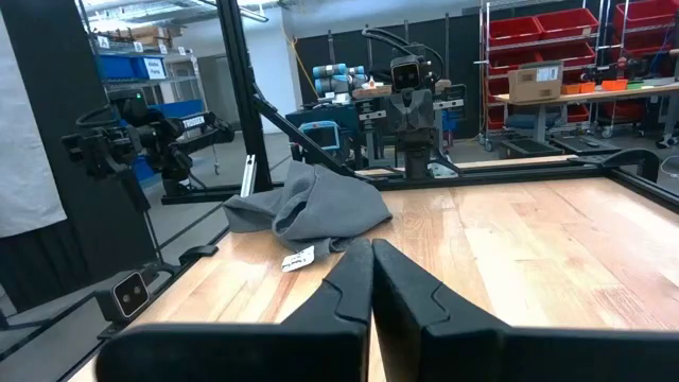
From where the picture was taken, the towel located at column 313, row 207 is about 53cm away.
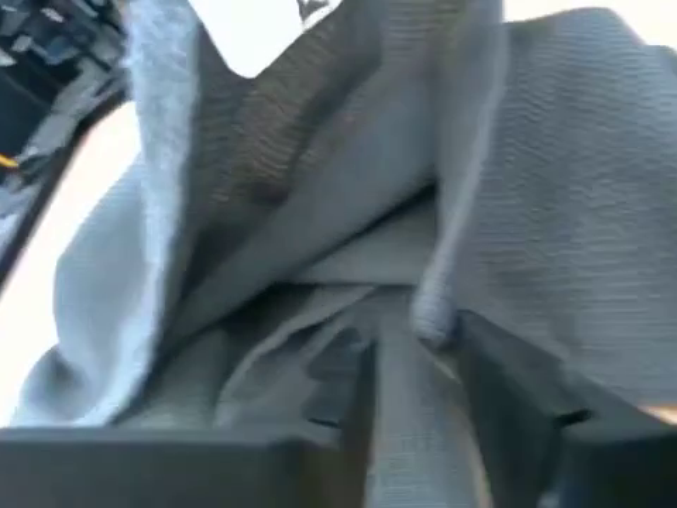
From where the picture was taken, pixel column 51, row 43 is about 462cm away.
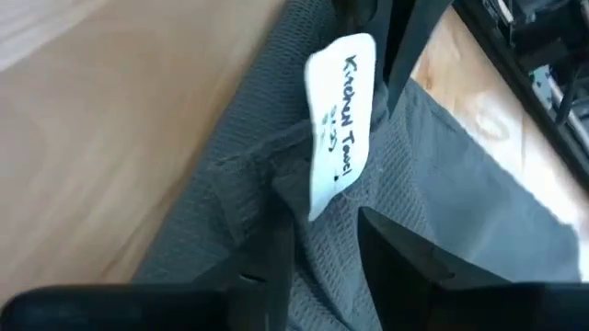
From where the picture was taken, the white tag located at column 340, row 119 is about 9cm away.
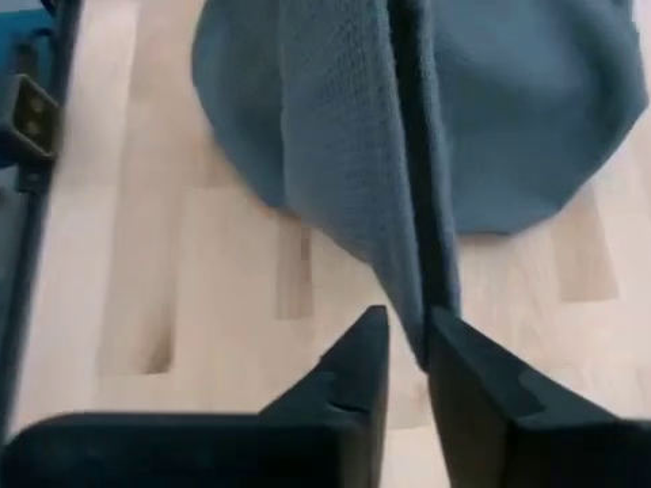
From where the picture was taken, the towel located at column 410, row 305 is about 11cm away.
